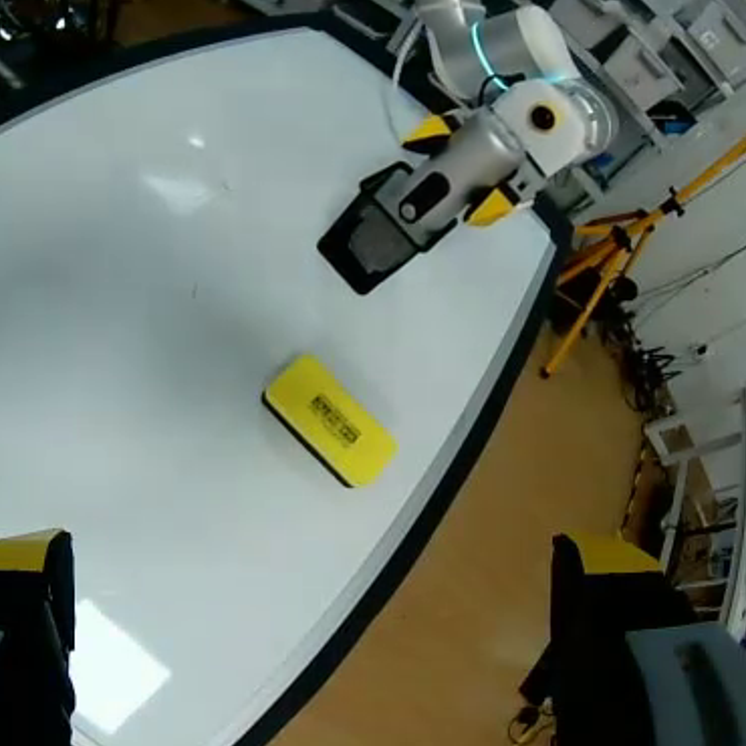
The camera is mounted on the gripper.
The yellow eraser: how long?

4.3 in.

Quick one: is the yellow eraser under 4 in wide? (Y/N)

Y.

